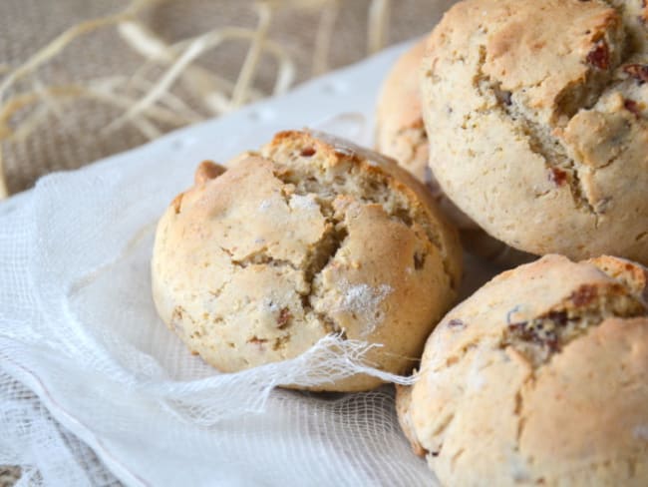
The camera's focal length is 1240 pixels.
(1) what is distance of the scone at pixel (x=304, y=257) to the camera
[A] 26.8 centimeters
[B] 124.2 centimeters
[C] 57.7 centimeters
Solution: A
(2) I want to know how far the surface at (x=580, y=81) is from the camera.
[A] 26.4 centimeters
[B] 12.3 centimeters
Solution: A
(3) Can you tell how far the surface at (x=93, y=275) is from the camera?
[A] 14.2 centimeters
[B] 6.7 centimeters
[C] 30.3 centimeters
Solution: C
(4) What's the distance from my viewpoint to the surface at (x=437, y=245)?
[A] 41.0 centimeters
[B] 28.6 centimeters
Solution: B
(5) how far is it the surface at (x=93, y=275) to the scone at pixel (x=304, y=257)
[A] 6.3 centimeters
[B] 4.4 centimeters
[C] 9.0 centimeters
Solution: A
